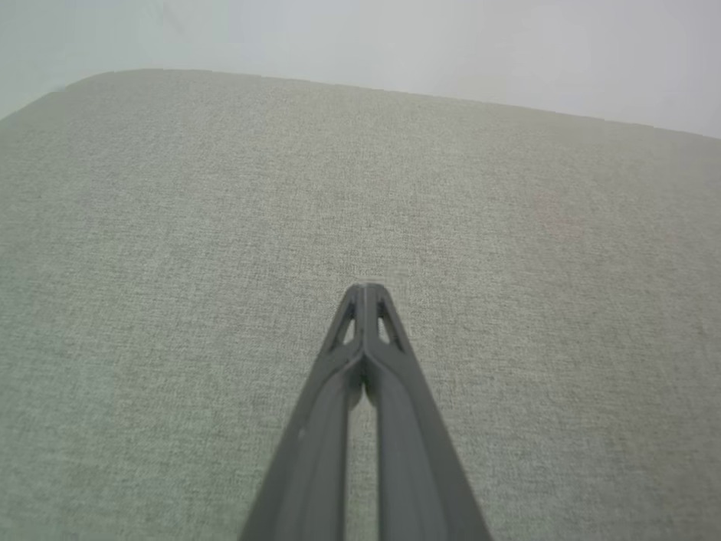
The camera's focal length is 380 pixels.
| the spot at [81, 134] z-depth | 0.25 meters |
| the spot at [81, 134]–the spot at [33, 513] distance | 0.24 meters |
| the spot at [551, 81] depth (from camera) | 0.53 meters |
